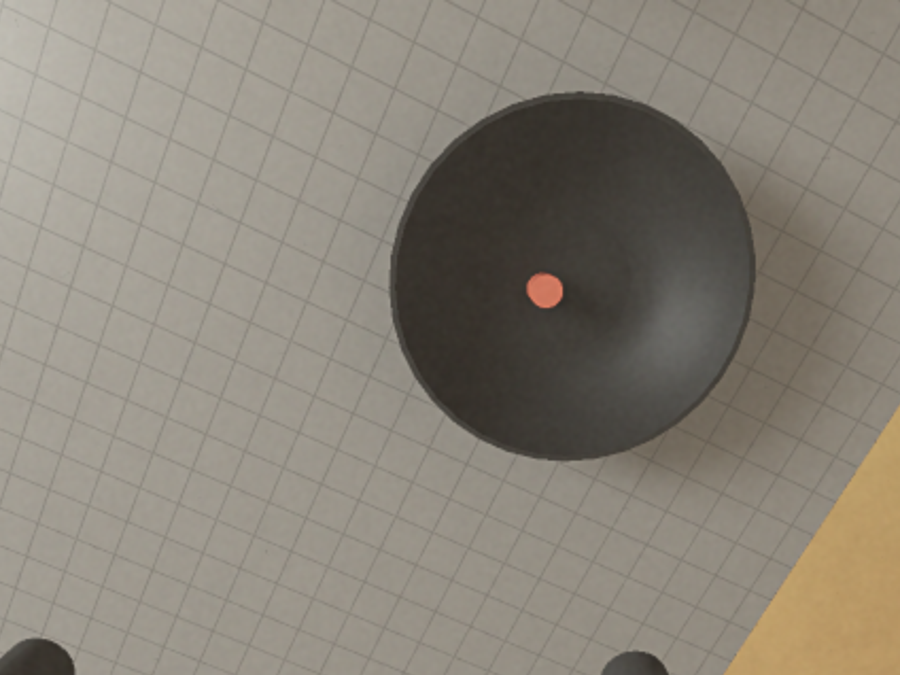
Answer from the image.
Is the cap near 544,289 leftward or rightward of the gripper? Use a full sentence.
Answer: With the gripper as reference, the cap near 544,289 sits to the right.
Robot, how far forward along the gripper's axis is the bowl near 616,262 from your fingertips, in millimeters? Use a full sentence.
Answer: The remaining forward travel before the fingers are even with the bowl near 616,262 is 247 millimeters.
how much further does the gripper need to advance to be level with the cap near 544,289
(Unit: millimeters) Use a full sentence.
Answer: The fingertips would draw even with the cap near 544,289 after a forward move of 229 millimeters.
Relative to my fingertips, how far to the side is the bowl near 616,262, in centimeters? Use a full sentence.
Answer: The sideways correction needed to align the end effector with the bowl near 616,262 is 10.3 centimeters to the right.
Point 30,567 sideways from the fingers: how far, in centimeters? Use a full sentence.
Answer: The arm's lateral step to align the jaws with point 30,567 is 24.9 centimeters to the left.
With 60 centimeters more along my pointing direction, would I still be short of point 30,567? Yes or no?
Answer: No
